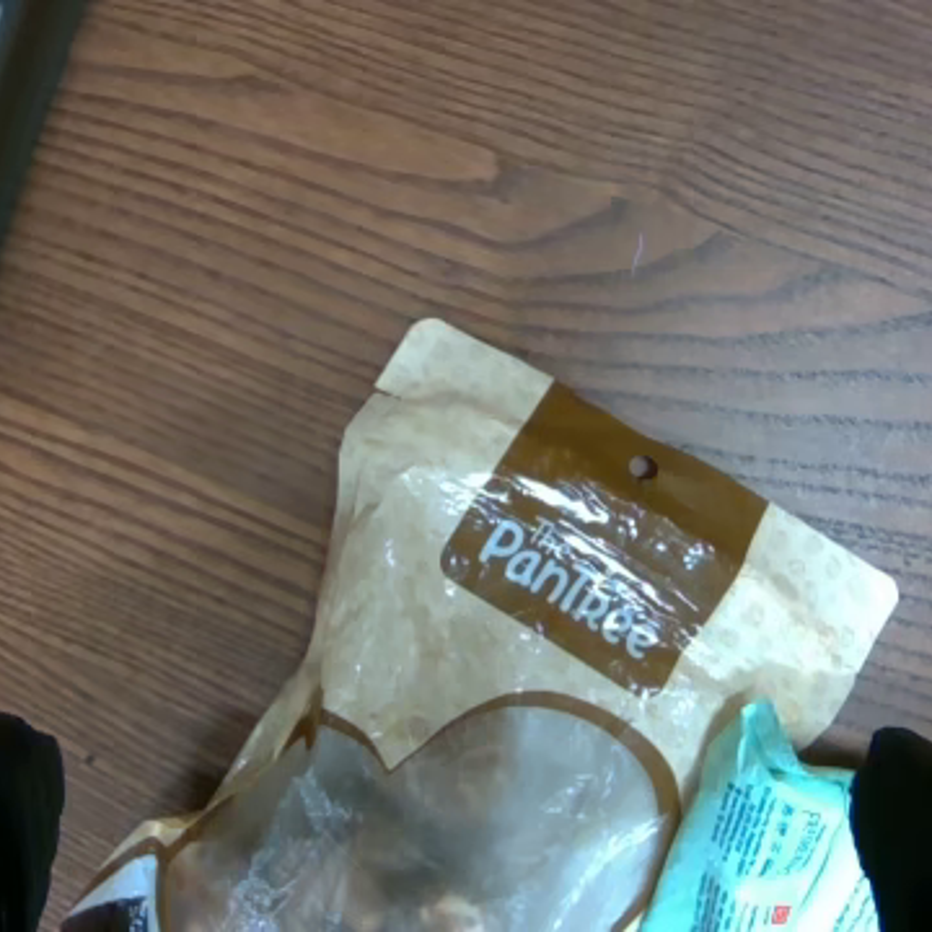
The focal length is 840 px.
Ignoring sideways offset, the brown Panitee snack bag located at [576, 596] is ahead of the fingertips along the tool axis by 11.6 centimeters.
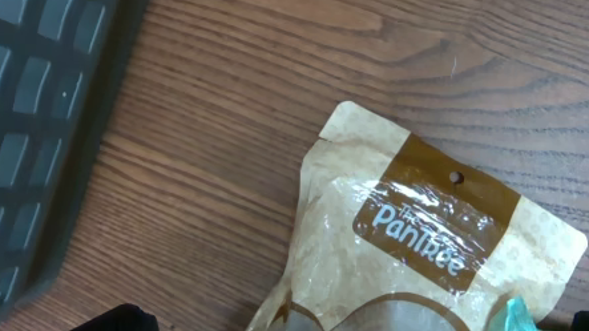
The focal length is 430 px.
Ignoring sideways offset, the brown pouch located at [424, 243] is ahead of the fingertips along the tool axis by 11.4 centimeters.
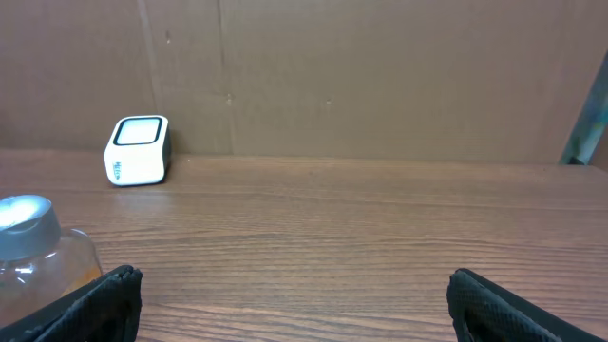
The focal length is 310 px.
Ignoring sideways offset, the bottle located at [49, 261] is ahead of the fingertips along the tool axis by 6.4 centimeters.
